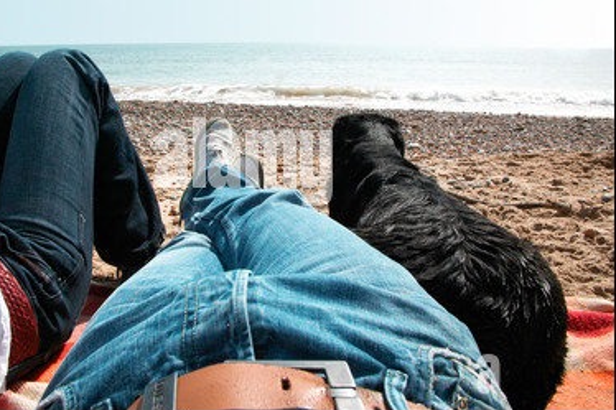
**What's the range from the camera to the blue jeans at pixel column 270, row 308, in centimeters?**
50.2

